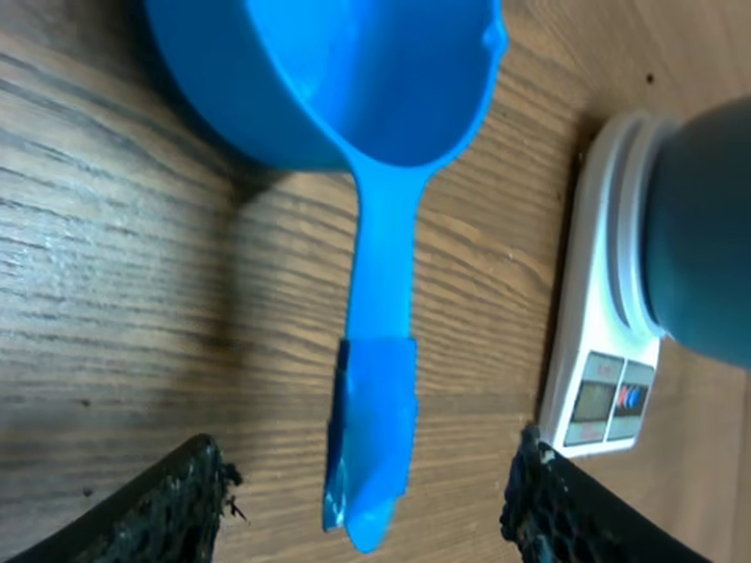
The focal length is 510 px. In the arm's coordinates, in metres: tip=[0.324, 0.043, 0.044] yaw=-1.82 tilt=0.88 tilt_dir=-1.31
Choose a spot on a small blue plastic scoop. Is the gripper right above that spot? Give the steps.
Small blue plastic scoop: at (337, 85)
Where the gripper would land: (325, 444)
Error right in the picture ~ 0.042 m
Error up in the picture ~ 0.091 m
Picture right, in the arm's axes = (cos(yaw), sin(yaw)) = (cos(-1.82), sin(-1.82)) = (-0.247, -0.969)
Picture up, in the arm's axes = (-sin(yaw), cos(yaw)) = (0.969, -0.247)
Move = error right * picture right + error up * picture up = 0.042 * (-0.247, -0.969) + 0.091 * (0.969, -0.247) = (0.078, -0.063) m
Goal = tip + move = (0.324, 0.043) + (0.078, -0.063) = (0.402, -0.020) m
Length of the move = sqrt(0.078**2 + (-0.063)**2) = 0.100 m
Lined up (within 0.02 m)? 0.100 >= 0.02, so no
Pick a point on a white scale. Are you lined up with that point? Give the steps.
White scale: at (609, 333)
Where the gripper would land: (325, 444)
Error right in the picture ~ 0.239 m
Error up in the picture ~ -0.008 m, ignoring height (the point only appears above the landing spot because of the viewpoint)
Picture right, in the arm's axes = (cos(yaw), sin(yaw)) = (cos(-1.82), sin(-1.82)) = (-0.247, -0.969)
Picture up, in the arm's axes = (-sin(yaw), cos(yaw)) = (0.969, -0.247)
Move = error right * picture right + error up * picture up = 0.239 * (-0.247, -0.969) + (-0.008) * (0.969, -0.247) = (-0.067, -0.230) m
Goal = tip + move = (0.324, 0.043) + (-0.067, -0.230) = (0.257, -0.187) m
Length of the move = sqrt((-0.067)**2 + (-0.230)**2) = 0.240 m
Lined up (within 0.02 m)? 0.240 >= 0.02, so no
